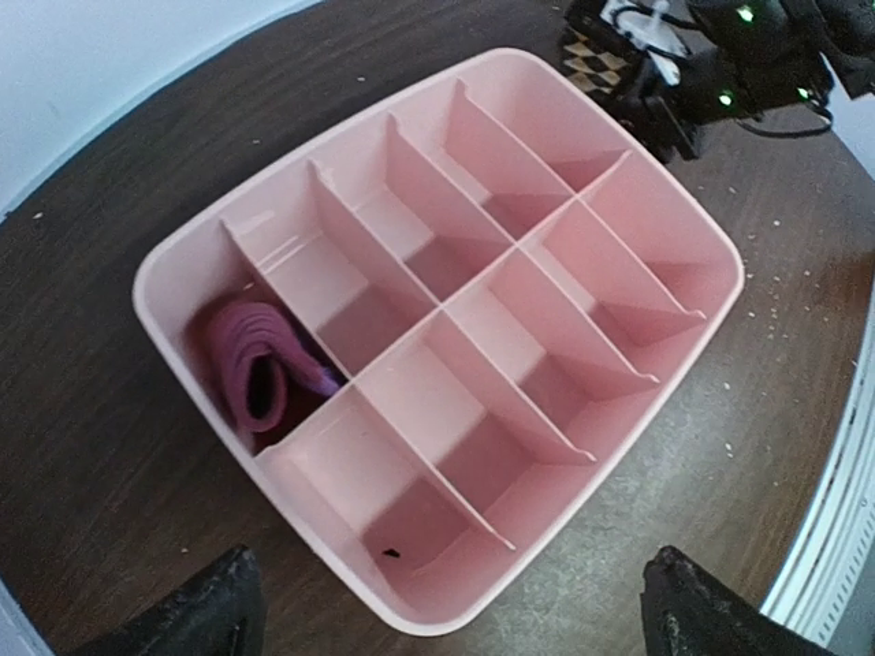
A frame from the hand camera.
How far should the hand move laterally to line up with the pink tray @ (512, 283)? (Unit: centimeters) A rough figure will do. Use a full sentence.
The left/right displacement of the pink tray relative to the tool tip is 4 cm to the right.
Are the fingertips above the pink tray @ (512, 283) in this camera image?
No.
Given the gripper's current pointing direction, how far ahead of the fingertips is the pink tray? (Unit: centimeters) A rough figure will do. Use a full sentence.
The forward distance from the fingertips along the gripper's axis to the pink tray is 21 cm.
